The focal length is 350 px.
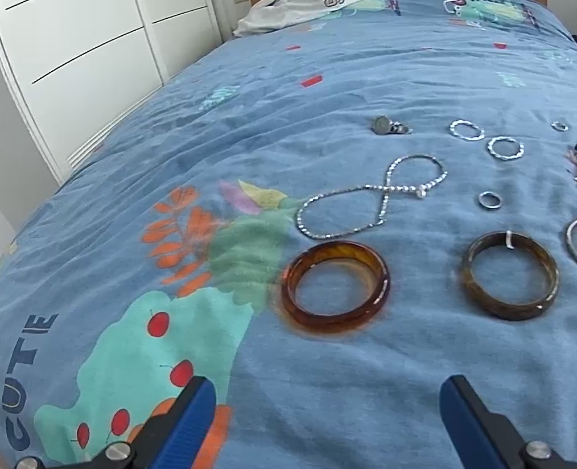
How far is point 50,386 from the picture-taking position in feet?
0.784

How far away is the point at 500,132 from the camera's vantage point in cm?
34.1

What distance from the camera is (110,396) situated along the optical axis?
22.0 cm

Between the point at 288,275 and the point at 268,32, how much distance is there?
4.318 feet

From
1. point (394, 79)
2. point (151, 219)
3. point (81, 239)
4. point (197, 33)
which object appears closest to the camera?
point (151, 219)

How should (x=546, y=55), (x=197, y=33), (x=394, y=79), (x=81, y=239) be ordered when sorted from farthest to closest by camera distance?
(x=197, y=33), (x=546, y=55), (x=394, y=79), (x=81, y=239)

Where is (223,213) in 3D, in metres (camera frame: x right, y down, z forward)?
(-0.063, -0.021, 0.336)

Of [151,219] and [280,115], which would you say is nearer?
[151,219]

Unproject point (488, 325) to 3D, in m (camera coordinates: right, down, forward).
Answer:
(0.124, 0.054, 0.187)

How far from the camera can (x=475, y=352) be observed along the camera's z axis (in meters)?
0.177

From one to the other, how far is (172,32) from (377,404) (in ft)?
5.939

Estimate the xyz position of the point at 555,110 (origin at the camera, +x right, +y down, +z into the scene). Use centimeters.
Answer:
(37.2, -19.9, 37.5)

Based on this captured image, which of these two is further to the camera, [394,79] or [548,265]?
[394,79]

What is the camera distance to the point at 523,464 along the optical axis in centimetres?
5.4

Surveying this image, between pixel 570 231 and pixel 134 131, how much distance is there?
74.4 cm

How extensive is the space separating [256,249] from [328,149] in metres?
0.151

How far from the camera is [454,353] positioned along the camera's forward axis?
0.181m

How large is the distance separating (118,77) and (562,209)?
4.747 feet

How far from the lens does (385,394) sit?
0.175 metres

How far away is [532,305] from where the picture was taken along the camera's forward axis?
0.182 metres

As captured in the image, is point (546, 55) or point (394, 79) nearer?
point (394, 79)

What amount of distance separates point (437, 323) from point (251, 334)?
124 mm

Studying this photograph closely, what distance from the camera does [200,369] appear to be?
0.728 feet
